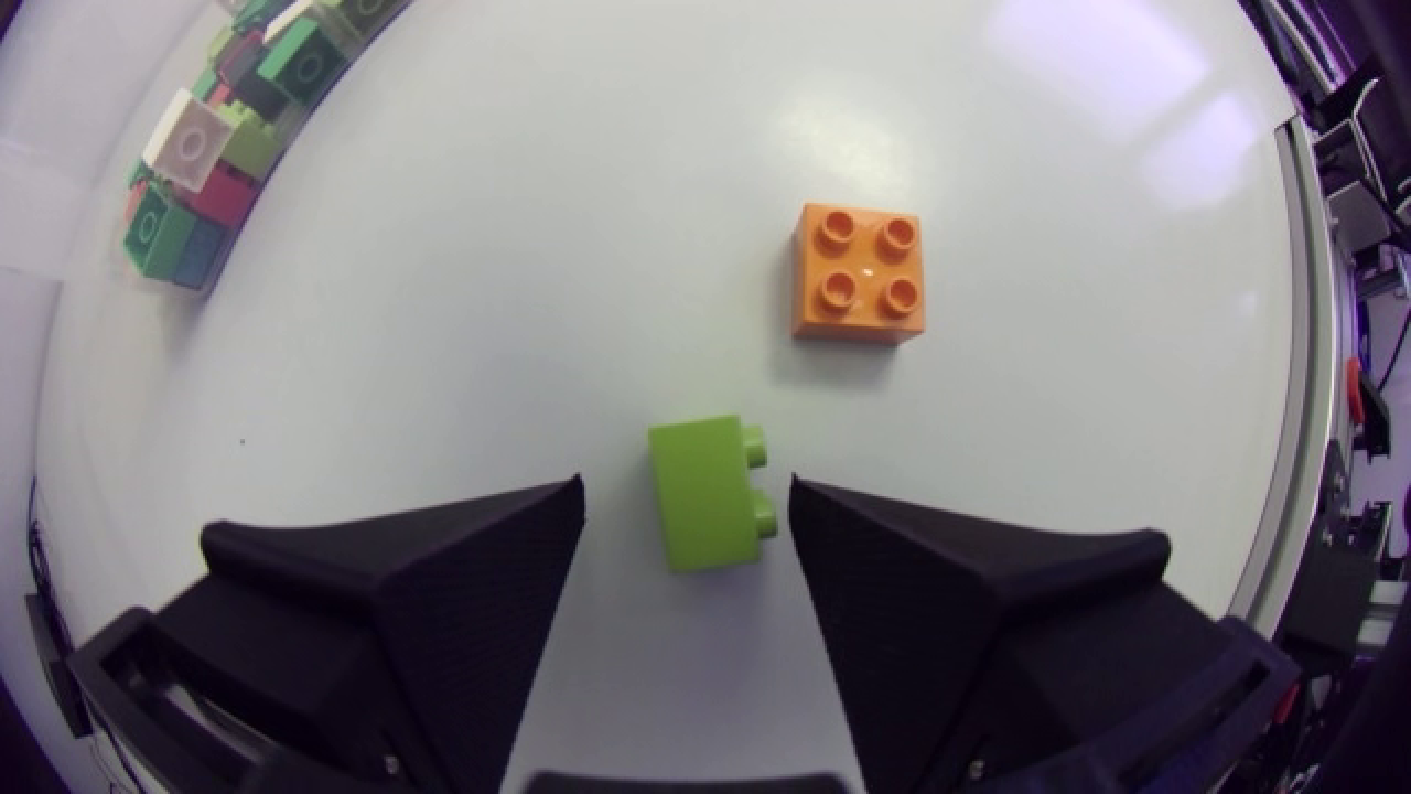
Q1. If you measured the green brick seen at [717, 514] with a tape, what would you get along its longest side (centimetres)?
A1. 3.1 centimetres

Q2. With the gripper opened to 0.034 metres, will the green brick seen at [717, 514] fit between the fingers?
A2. yes

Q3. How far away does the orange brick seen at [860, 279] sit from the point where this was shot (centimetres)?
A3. 11.7 centimetres

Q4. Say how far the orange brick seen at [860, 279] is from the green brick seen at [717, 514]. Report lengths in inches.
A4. 2.6 inches

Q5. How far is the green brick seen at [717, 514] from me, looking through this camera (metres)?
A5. 0.100 metres

